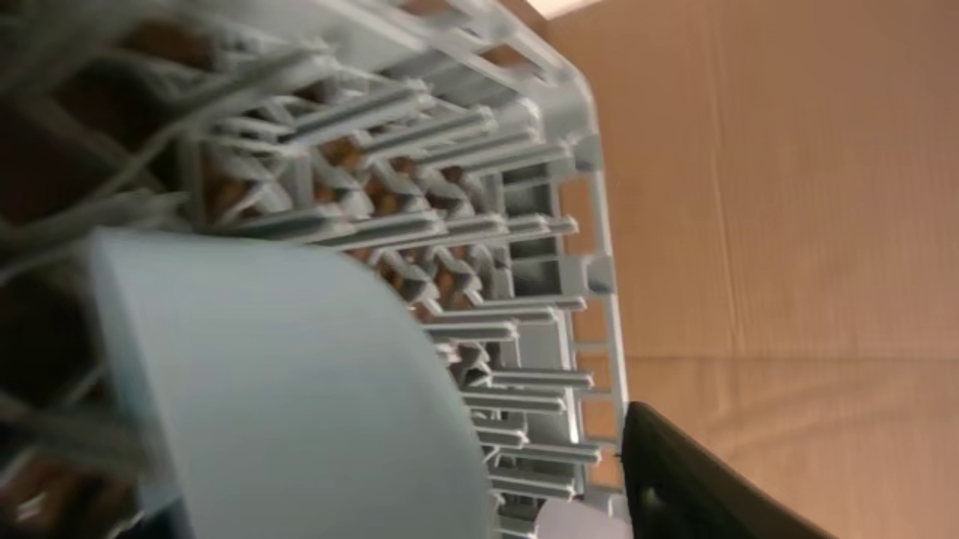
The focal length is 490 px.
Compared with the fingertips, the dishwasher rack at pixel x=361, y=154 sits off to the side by 0.064m to the left.
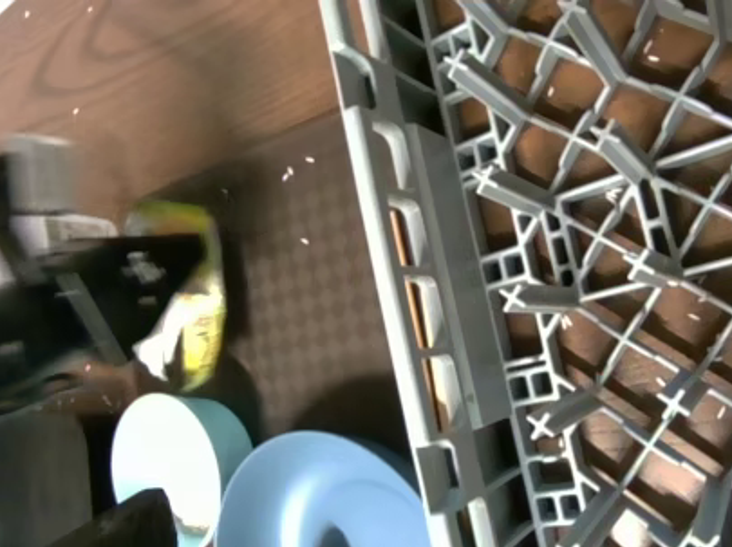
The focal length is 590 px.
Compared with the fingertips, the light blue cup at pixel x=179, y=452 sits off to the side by 0.207m to the left.
